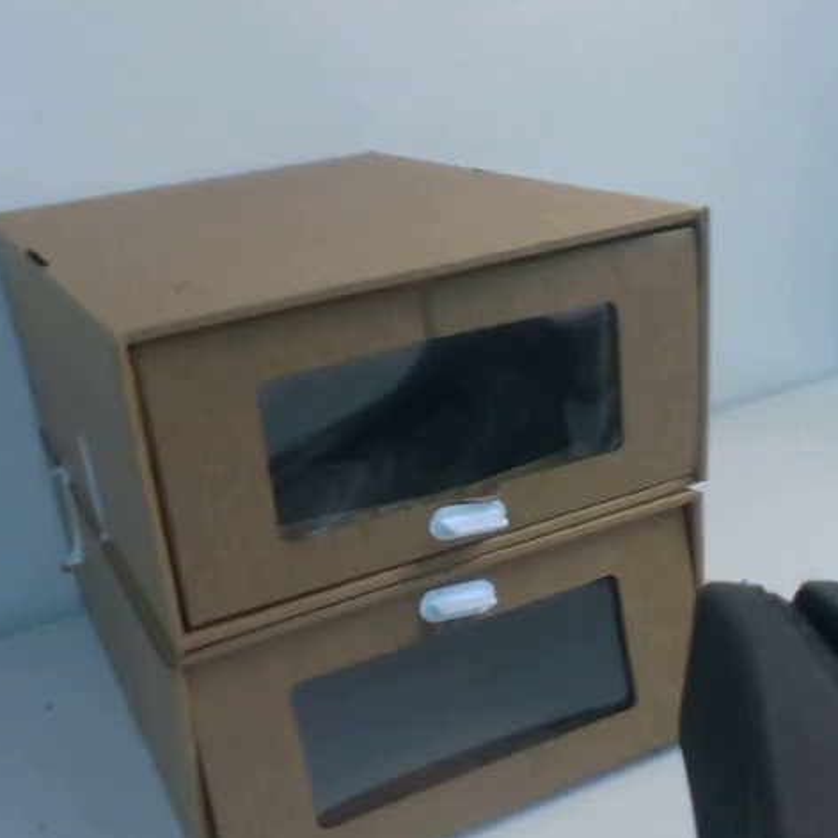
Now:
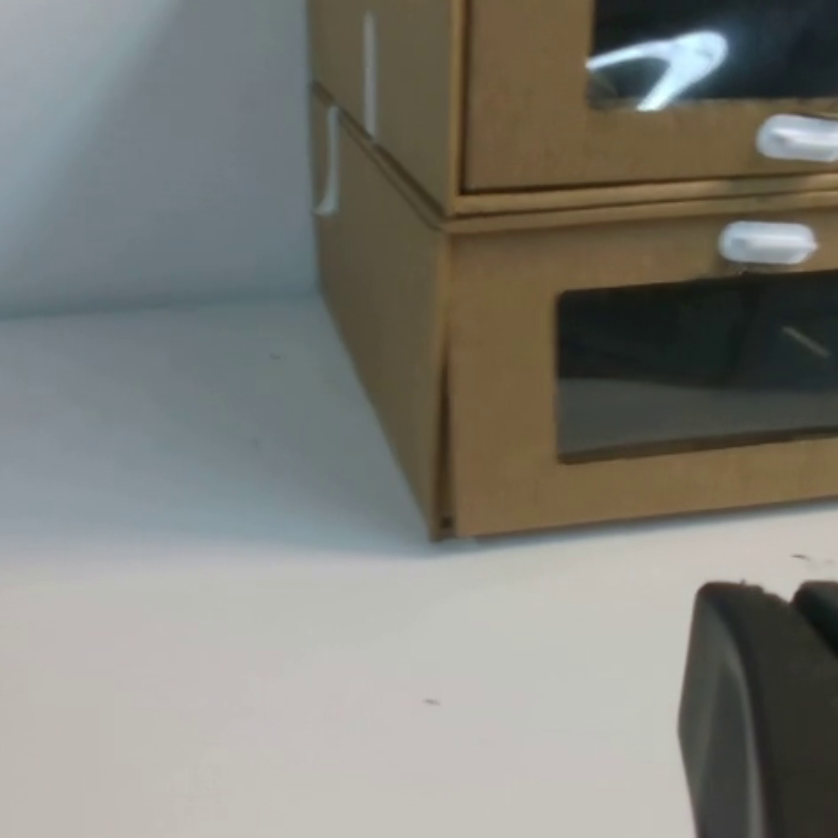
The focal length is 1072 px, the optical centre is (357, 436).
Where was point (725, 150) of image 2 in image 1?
[405, 542]
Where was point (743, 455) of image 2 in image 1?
[480, 770]
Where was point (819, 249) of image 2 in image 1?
[500, 596]
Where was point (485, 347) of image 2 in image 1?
[235, 747]
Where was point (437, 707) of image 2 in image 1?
out of view
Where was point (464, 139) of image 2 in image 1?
[180, 588]
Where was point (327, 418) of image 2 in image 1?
[107, 777]
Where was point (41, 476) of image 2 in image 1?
out of view
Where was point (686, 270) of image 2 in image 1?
[396, 639]
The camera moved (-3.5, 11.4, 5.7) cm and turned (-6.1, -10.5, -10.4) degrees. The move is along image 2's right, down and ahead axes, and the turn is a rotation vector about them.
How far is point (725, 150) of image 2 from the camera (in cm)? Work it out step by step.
Same point in image 1: (405, 542)
Lens distortion: small
Corrected for the turn = (405, 542) rotated by (6.1, 10.5, 10.4) degrees = (594, 454)
Disparity in y = 454 − 150 = 304 px
Pixels from centre = 454 − 436 = 18 px
Depth = (focal length × move down − pixels from centre × move ahead) / disparity = (1072 × 11.4 − 18 × 5.7) / 304 = (12220.8 − 102.6) / 304 = 12118.2 / 304 = 39.9 cm
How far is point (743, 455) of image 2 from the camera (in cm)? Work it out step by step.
Same point in image 1: (480, 770)
Lens distortion: small
Corrected for the turn = (480, 770) rotated by (6.1, 10.5, 10.4) degrees = (625, 692)
Disparity in y = 692 − 455 = 237 px
Pixels from centre = 692 − 436 = 256 px
Depth = (focal length × move down − pixels from centre × move ahead) / disparity = (1072 × 11.4 − 256 × 5.7) / 237 = (12220.8 − 1459.2) / 237 = 10761.6 / 237 = 45.4 cm
